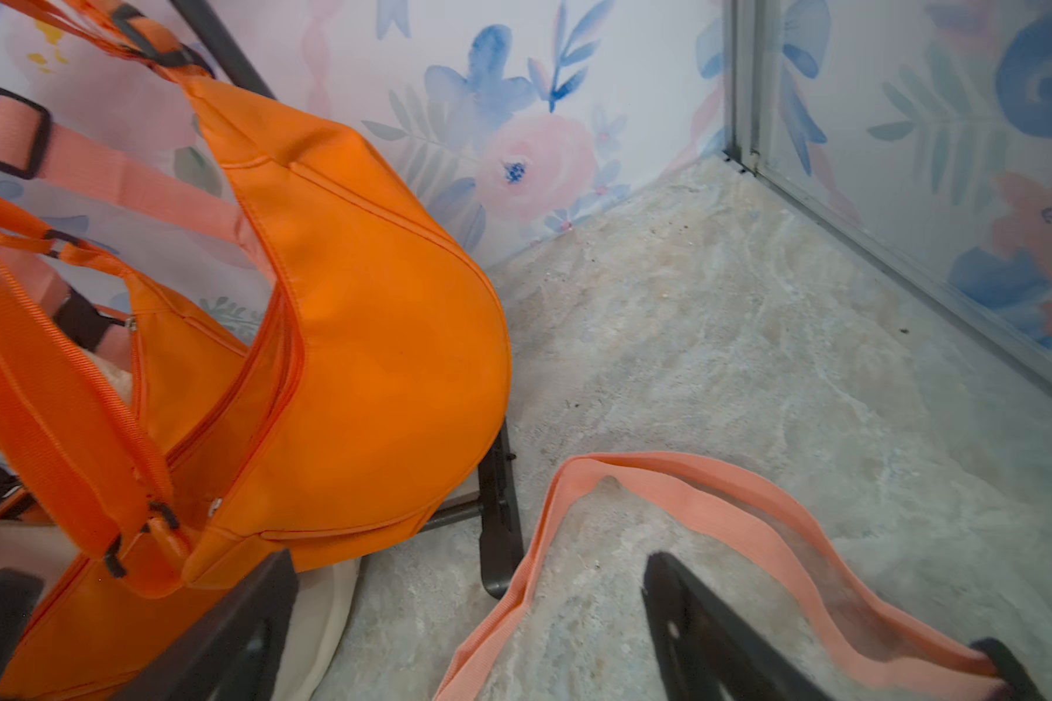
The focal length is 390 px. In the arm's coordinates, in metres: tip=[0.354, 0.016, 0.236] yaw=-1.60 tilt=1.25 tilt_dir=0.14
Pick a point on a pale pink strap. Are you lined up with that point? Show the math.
Pale pink strap: pixel (919, 677)
Spot straight below the gripper: (641, 675)
Offset right in the picture ≈ 0.128 m
Offset up in the picture ≈ -0.005 m
Picture right, in the arm's axes = (cos(yaw), sin(yaw)) = (cos(-1.60), sin(-1.60)) = (-0.029, -1.000)
Picture up, in the arm's axes = (-sin(yaw), cos(yaw)) = (1.000, -0.029)
Move = offset right × picture right + offset up × picture up = 0.128 × (-0.029, -1.000) + (-0.005) × (1.000, -0.029) = (-0.009, -0.128) m
Goal = tip + move = (0.354, 0.016) + (-0.009, -0.128) = (0.345, -0.112) m
Distance to move = √((-0.009)² + (-0.128)²) = 0.128 m
Lined up (within 0.02 m)? 0.128 ≥ 0.02, so no
